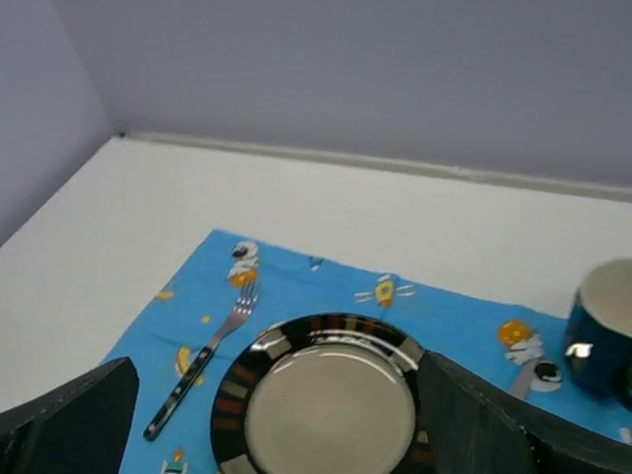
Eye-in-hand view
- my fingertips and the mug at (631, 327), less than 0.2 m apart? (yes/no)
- No
